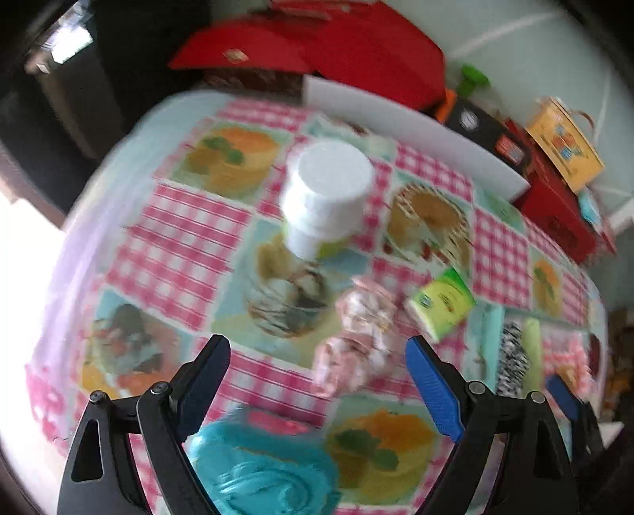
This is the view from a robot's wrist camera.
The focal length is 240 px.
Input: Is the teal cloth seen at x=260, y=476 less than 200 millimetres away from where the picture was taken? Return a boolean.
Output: True
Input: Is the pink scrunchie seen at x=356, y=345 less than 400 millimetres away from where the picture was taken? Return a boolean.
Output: True
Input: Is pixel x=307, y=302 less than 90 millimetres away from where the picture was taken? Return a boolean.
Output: False
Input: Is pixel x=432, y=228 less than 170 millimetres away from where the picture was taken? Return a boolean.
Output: False
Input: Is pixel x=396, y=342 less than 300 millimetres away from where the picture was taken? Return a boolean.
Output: True
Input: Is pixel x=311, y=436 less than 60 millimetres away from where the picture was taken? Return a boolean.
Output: False
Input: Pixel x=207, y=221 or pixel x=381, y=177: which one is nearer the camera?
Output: Pixel x=207, y=221
